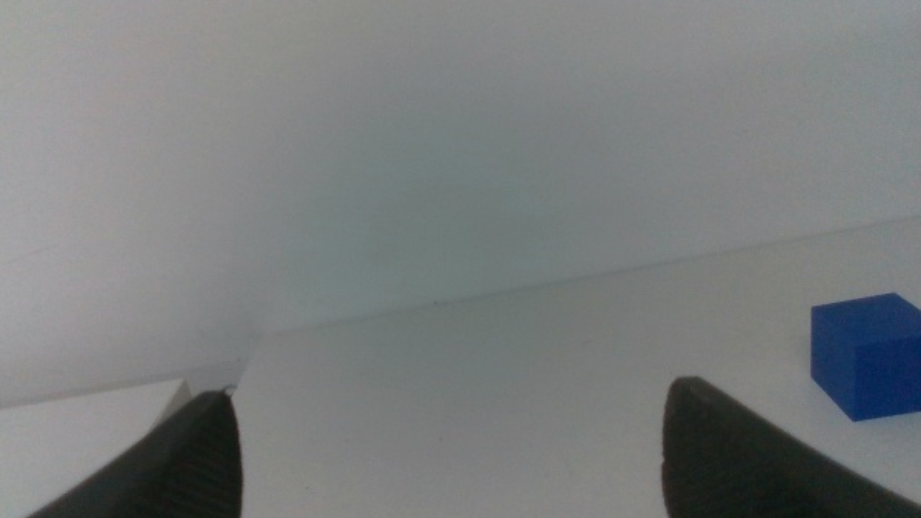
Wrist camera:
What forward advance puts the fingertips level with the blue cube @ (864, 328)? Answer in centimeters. 24.7 centimeters
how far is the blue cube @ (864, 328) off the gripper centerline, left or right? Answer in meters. 0.241 meters right
